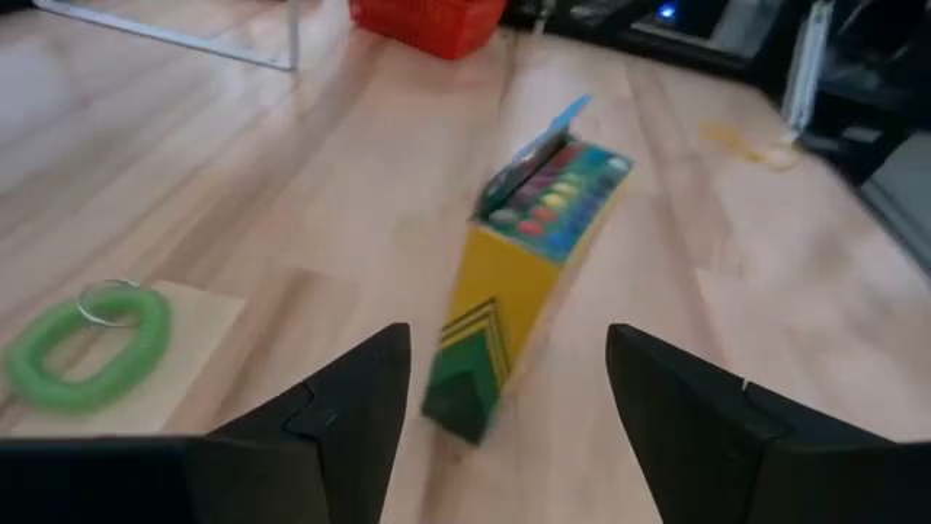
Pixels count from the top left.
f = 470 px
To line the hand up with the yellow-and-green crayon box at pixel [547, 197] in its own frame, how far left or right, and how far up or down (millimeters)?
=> Move 12 mm to the right and 28 mm up.
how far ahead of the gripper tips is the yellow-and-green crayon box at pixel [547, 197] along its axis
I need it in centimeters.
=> 3.7 cm from the fingertips.
